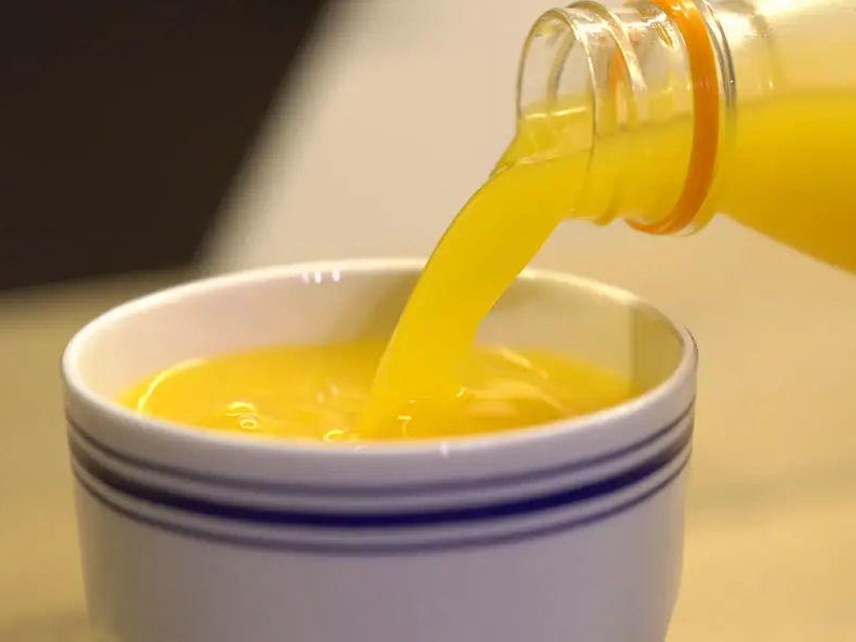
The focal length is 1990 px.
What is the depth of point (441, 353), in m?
0.311
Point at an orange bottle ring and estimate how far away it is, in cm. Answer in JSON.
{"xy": [699, 107], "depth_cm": 29.9}
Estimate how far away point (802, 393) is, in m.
0.427
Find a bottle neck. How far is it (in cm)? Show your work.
Location: (630, 104)
Endpoints: (603, 5), (664, 231)
Size in the image = sqrt((664 - 603)**2 + (231 - 5)**2) = 234 px
Real size ~ 3.5 cm
Distance from the camera = focal length * real size / size in the image = 1990 * 3.5 / 234 = 29.8 cm
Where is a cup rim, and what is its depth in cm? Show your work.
Location: (369, 451)
Endpoints: (60, 368), (694, 368)
Size in the image = 694 - 60 = 634 px
Real size ~ 8.2 cm
Distance from the camera = focal length * real size / size in the image = 1990 * 8.2 / 634 = 25.7 cm
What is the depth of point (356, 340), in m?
0.334
